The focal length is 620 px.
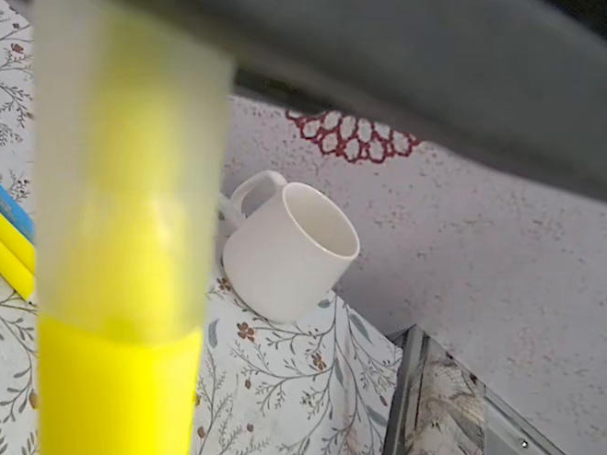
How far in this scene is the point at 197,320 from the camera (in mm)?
57

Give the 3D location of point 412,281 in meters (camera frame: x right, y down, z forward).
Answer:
(0.103, 0.053, 0.726)

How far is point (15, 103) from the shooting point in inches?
19.74

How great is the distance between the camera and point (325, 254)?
1.750 ft

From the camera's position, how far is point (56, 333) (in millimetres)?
52

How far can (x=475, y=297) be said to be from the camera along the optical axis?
0.72 m

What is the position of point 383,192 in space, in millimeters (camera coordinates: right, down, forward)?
(72, -35, 694)

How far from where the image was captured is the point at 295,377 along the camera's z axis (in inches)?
21.27

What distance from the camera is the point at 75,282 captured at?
0.05 metres

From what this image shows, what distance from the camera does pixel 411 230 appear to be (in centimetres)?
70.4
